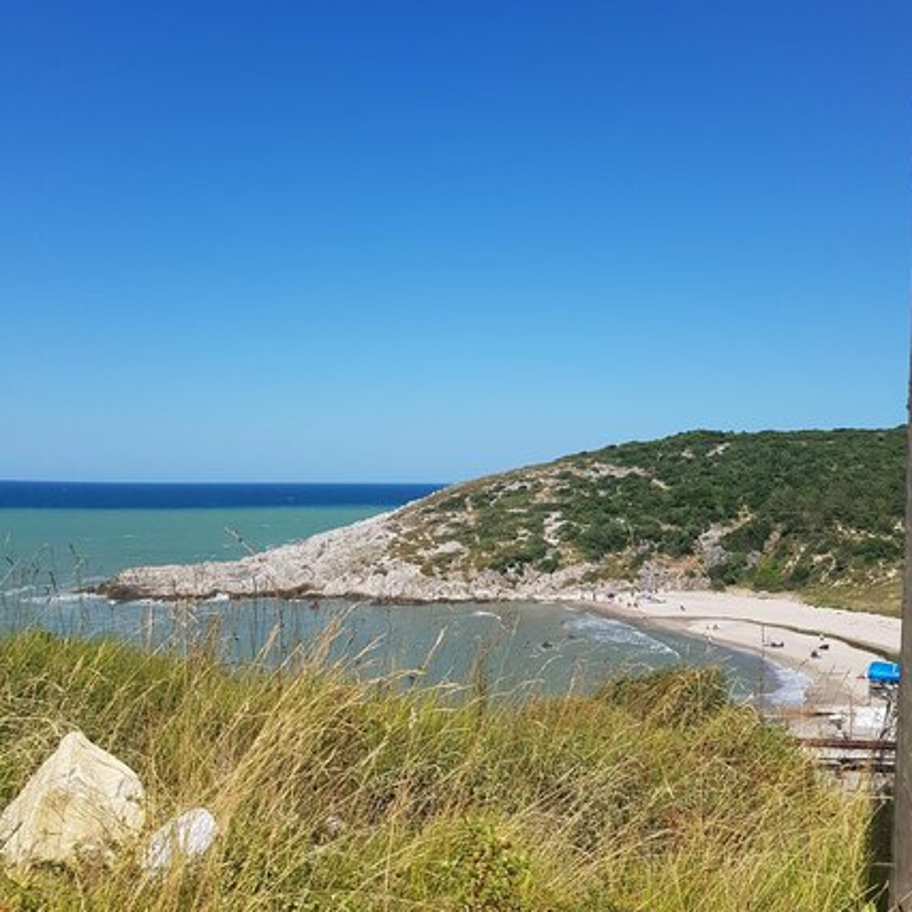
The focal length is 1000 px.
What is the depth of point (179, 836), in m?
2.41
